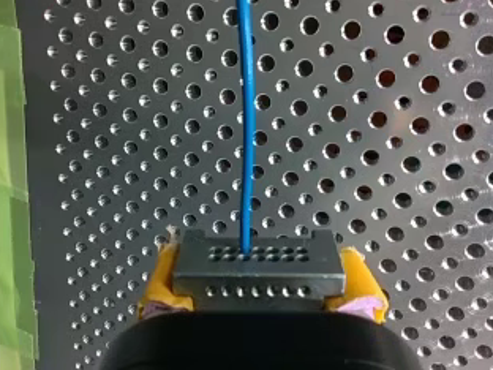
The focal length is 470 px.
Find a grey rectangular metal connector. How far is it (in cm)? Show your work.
Pixel: (283, 279)
Edges: (176, 270), (342, 270)
Size in pixels = 342 - 176 = 166 px
True size ≈ 4.0 cm
Depth = focal length * true size / size in pixels = 470 * 4.0 / 166 = 11.3 cm
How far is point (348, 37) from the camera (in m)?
0.231
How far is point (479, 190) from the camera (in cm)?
23.7
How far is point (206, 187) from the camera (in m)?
0.284
